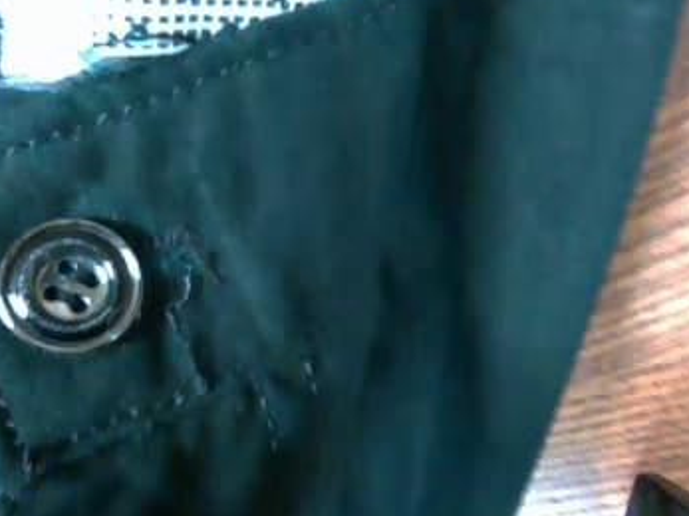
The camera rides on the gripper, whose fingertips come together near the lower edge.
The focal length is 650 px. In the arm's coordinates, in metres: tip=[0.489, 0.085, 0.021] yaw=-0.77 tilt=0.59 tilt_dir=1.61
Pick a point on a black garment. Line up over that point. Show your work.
Black garment: pixel (356, 169)
Where the gripper would land: (365, 471)
Offset right in the picture ≈ 0.002 m
Offset up in the picture ≈ 0.049 m
Picture right, in the arm's axes = (cos(yaw), sin(yaw)) = (cos(-0.77), sin(-0.77)) = (0.718, -0.696)
Picture up, in the arm's axes = (-sin(yaw), cos(yaw)) = (0.696, 0.718)
Move = offset right · picture right + offset up · picture up = 0.002 · (0.718, -0.696) + 0.049 · (0.696, 0.718) = (0.036, 0.034) m
New position = tip + move = (0.489, 0.085) + (0.036, 0.034) = (0.525, 0.119) m
Length of the move = √(0.036² + 0.034²) = 0.050 m
Already lined up (within 0.02 m)? 0.050 ≥ 0.02, so no
